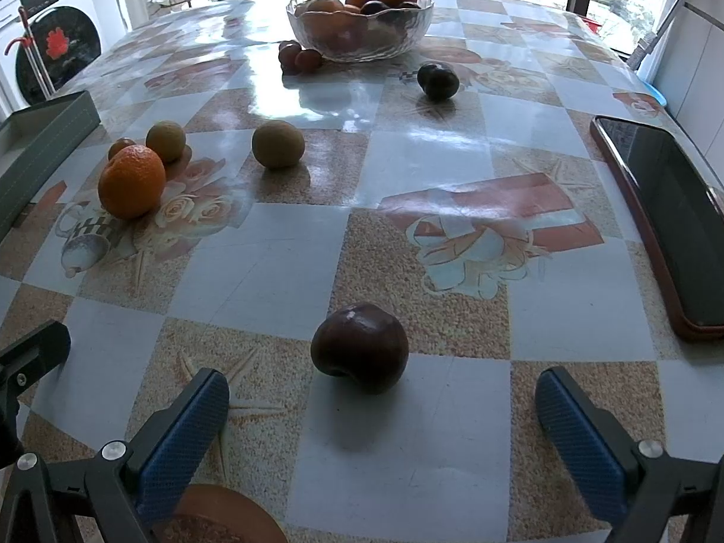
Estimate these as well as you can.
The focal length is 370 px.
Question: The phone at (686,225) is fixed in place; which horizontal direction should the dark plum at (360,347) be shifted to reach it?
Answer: right

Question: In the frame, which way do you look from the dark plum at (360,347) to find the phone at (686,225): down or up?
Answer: up

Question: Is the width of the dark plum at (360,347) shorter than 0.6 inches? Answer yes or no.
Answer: no

